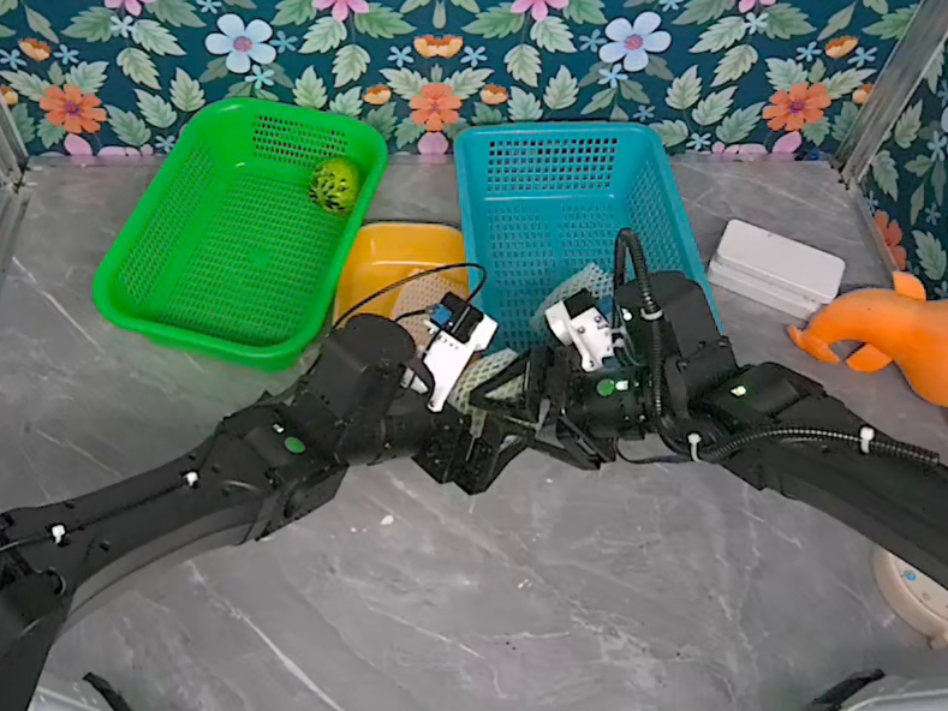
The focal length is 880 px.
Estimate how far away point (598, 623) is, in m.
0.842
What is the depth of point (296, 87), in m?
1.171
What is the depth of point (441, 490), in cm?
93.0
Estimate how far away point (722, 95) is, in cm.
118.8
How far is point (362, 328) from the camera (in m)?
0.660
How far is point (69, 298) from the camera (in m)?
1.096
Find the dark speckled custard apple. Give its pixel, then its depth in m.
(333, 186), 1.111 m
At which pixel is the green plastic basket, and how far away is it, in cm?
(231, 255), 111.7 cm
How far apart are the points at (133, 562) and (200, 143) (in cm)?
72.7
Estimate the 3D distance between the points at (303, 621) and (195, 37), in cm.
69.5
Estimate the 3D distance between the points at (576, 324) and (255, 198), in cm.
52.8
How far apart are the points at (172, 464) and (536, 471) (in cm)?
49.5
